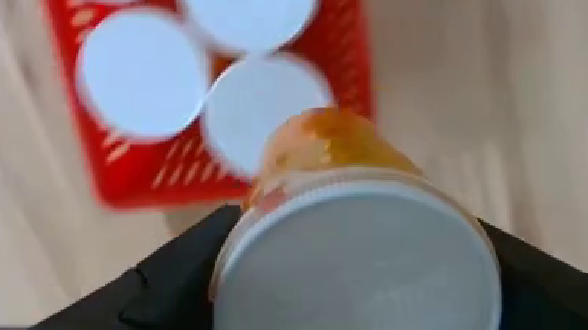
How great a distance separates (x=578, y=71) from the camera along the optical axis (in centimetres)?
22.8

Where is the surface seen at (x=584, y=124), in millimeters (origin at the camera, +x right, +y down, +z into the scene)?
(142, -20, 236)

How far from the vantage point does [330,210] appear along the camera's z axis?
2.80 inches

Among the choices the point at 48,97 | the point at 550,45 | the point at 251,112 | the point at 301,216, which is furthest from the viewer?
the point at 48,97

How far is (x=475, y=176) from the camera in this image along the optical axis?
24.8 cm

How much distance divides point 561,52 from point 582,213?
0.09m

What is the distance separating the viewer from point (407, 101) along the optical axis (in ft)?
0.78

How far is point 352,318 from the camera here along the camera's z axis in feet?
0.25

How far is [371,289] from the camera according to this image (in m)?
0.07

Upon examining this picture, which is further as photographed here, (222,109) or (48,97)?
(48,97)

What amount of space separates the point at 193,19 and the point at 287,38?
32mm

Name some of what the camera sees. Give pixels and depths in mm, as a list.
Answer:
- pill bottle (350, 280): 74 mm
- basket (339, 8): 178 mm

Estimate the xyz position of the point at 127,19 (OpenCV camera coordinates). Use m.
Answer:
(-0.056, -0.049, 0.165)

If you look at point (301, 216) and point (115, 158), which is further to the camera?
point (115, 158)

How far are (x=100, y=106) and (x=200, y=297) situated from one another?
0.12m

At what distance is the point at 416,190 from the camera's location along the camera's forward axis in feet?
0.23

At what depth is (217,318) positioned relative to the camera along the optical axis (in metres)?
0.07
